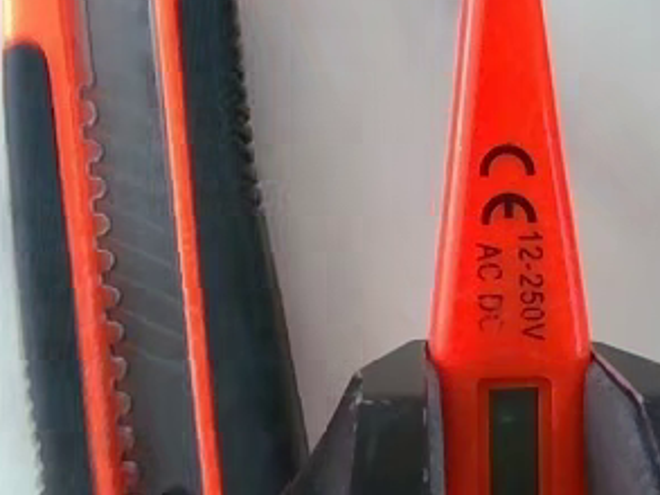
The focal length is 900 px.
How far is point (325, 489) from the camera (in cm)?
7.4
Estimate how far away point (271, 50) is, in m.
0.11
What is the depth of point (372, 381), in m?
0.09
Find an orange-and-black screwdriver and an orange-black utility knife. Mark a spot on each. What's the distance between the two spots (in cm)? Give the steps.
Orange-and-black screwdriver: at (507, 329), depth ≈ 9.1 cm
Orange-black utility knife: at (156, 352), depth ≈ 10.9 cm
Offset across the image ≈ 4.2 cm
Depth offset = 10.9 - 9.1 = 1.8 cm
Total distance = sqrt(offset across the image^2 + depth offset^2) = sqrt(4.2^2 + 1.8^2) = 4.6 cm
